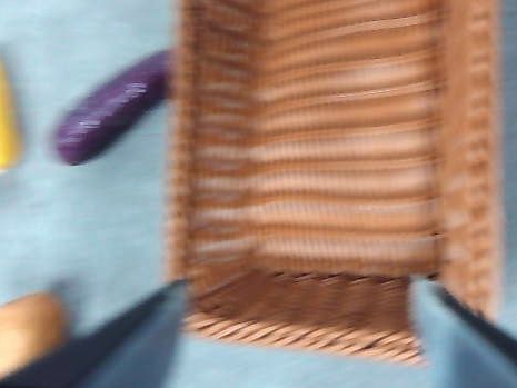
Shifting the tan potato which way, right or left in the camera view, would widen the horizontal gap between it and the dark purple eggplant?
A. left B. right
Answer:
A
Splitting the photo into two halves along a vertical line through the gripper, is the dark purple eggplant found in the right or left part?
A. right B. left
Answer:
B
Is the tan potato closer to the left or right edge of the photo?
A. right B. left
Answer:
B
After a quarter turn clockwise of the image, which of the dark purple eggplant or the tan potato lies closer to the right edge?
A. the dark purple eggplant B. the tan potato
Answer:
A
